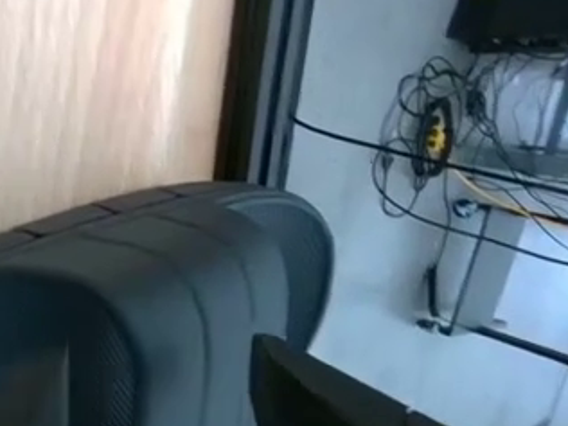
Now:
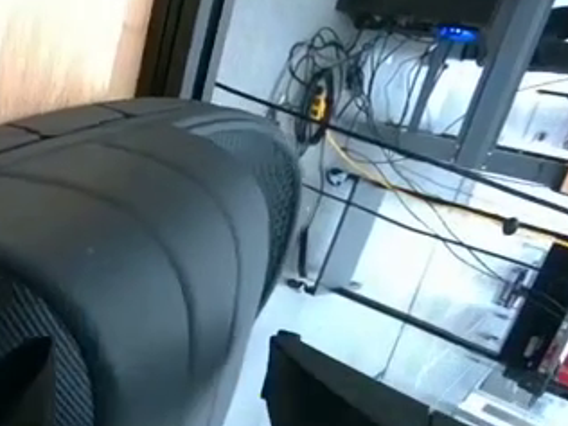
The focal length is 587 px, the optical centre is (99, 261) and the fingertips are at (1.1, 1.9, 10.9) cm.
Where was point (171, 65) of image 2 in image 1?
[244, 141]
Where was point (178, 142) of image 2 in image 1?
[216, 215]
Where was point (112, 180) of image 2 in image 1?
[162, 242]
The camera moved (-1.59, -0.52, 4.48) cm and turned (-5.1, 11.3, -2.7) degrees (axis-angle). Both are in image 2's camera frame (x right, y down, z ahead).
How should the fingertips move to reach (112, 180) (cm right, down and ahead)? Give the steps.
Match in image 1: (162, 242)
Lens distortion: small
Corrected for the turn = (162, 242) rotated by (5.1, -11.3, 2.7) degrees = (48, 190)
Disparity in x = 48 − 112 = -64 px
Pixels from centre = 48 − 99 = -51 px
Depth = (focal length × move right − pixels from centre × move ahead) / disparity = (587 × (-1.59) − (-51) × 4.48) / (-64) = (-933.33 − (-228.48)) / (-64) = -704.85 / (-64) = 11.0 cm
Right of the camera = (x − centre x) × depth / focal length = (112 − 99) × 11.0 / 587 = 0.2 cm
Down from the camera = (y − centre y) × depth / focal length = (180 − 261) × 11.0 / 587 = -1.5 cm
From the fingertips = (right, down, depth) − fingertips = (0.2, -1.5, 11.0) − (1.1, 1.9, 10.9) = (-0.9, -3.4, 0.1) cm
Between the fingers? no
